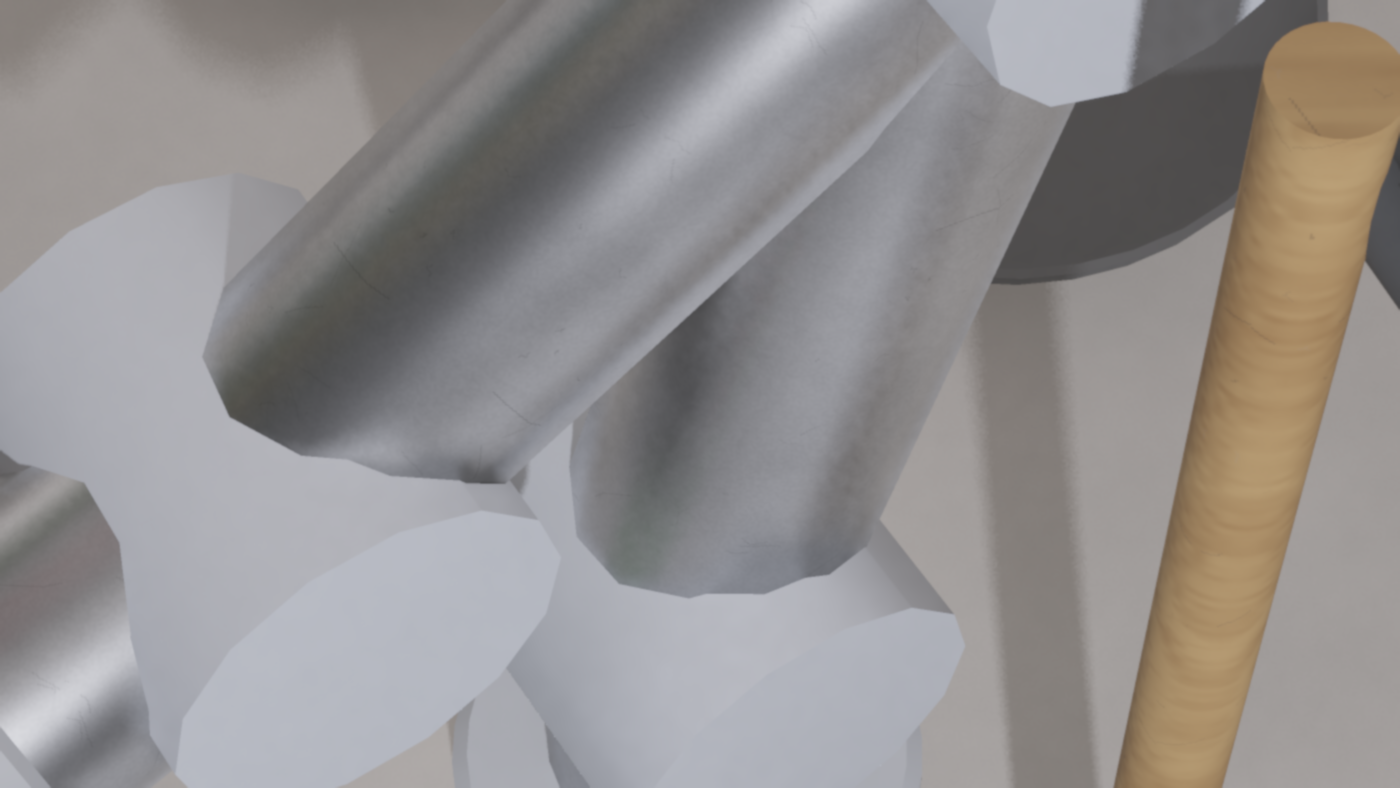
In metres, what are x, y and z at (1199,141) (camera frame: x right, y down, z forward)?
(0.142, -0.072, 1.007)

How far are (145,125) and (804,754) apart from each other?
336mm

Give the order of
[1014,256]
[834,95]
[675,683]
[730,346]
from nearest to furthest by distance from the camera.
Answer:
[834,95]
[730,346]
[675,683]
[1014,256]

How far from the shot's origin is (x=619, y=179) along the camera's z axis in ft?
2.142

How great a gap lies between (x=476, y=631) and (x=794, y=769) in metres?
0.104

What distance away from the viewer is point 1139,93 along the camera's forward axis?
1.026 metres

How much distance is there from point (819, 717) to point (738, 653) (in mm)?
40

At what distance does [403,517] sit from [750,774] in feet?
0.457

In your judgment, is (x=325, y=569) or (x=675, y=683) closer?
(x=325, y=569)

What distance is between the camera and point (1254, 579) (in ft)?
1.996

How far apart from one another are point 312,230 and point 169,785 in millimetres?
272

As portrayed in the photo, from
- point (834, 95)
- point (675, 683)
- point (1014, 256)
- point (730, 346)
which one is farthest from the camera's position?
point (1014, 256)

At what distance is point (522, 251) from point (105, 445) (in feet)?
0.330

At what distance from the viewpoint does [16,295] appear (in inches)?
28.38

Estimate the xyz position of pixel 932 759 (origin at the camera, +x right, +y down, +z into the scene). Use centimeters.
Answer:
(6.1, 9.5, 92.2)

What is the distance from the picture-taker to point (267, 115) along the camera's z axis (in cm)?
103.3

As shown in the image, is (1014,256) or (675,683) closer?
(675,683)

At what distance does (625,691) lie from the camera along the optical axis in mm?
769

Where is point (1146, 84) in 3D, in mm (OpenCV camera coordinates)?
(130, -90, 1028)

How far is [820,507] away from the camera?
2.447ft

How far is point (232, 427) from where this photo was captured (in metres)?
0.696

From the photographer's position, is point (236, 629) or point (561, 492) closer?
point (236, 629)

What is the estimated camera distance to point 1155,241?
37.35 inches
